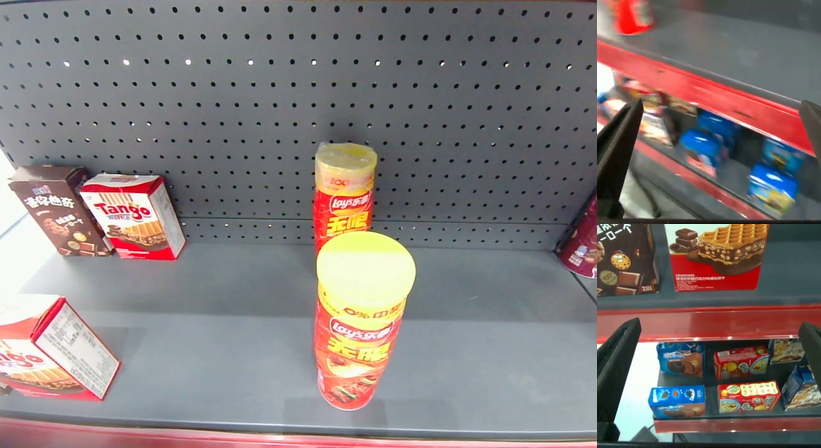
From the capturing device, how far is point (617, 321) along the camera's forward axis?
0.246m

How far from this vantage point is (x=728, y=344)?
577mm

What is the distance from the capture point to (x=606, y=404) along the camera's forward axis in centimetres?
8.2

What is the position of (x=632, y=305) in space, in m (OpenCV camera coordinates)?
(-0.092, -0.036, 0.244)

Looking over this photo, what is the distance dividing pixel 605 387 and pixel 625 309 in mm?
182

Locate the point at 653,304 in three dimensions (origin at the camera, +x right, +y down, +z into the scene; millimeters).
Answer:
(-66, -38, 243)

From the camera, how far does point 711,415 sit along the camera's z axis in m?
0.534

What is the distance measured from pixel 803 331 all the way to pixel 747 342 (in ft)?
1.470

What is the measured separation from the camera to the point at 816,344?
109 mm

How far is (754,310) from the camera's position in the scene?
0.240 m

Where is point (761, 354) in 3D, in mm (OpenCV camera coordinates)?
(137, 48, 537)

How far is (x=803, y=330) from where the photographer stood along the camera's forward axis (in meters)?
0.123

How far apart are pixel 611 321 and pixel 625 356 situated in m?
0.164

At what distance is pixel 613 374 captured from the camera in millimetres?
88

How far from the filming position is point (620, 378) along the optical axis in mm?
98
